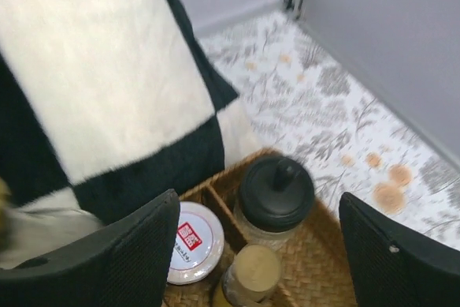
Prompt: Relative to where the hand is now, is the wicker tray at (x=311, y=297) left or right?
Response: right

Prompt: What distance along the pointing axis separates the jaws from the wicker tray at (x=311, y=297) (inches)?
Response: 1.1 inches

